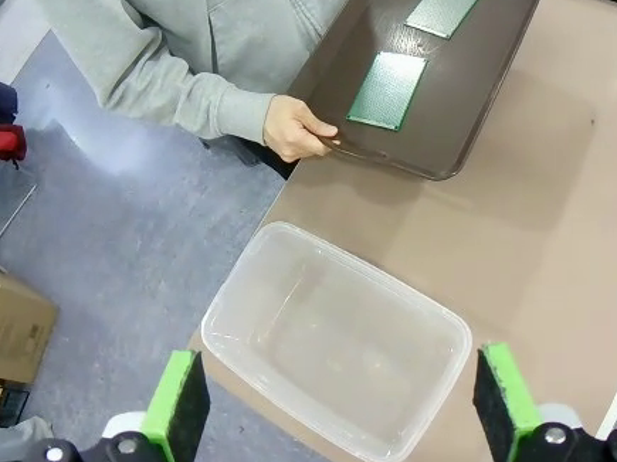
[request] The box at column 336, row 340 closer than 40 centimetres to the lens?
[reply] Nope
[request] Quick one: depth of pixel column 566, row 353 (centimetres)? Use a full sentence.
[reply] The picture puts pixel column 566, row 353 at a depth of 62.0 centimetres.
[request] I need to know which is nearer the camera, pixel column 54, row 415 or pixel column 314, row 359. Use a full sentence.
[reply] In the comparison between pixel column 54, row 415 and pixel column 314, row 359, the closer to the camera is pixel column 314, row 359.
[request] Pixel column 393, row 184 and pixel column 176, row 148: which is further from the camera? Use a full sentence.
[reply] From the camera's viewpoint, the farther of pixel column 393, row 184 and pixel column 176, row 148 is pixel column 176, row 148.
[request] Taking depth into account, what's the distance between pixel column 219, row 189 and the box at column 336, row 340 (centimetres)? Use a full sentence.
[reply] The segment joining pixel column 219, row 189 and the box at column 336, row 340 has a length of 134.1 centimetres.
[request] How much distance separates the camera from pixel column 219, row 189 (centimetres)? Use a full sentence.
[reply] The camera sees pixel column 219, row 189 at a depth of 197.5 centimetres.
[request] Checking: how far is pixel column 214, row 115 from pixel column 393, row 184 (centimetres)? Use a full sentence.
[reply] The distance separating pixel column 214, row 115 and pixel column 393, row 184 is roughly 29.1 centimetres.
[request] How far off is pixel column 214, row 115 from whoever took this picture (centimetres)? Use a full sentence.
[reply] From where the picture was taken, pixel column 214, row 115 is about 68.6 centimetres away.
